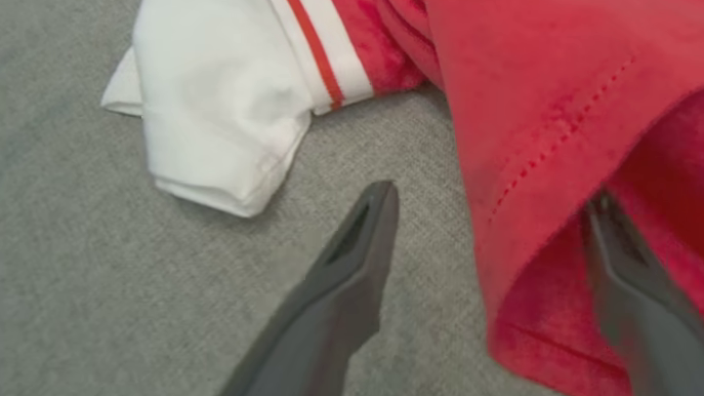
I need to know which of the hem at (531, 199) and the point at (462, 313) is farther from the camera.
the point at (462, 313)
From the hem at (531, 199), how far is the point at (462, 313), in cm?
3.7 cm
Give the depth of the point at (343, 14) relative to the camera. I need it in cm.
15.2 cm
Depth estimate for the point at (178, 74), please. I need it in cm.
15.4 cm
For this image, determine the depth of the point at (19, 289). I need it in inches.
6.2 in
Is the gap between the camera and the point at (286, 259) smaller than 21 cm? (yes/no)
yes
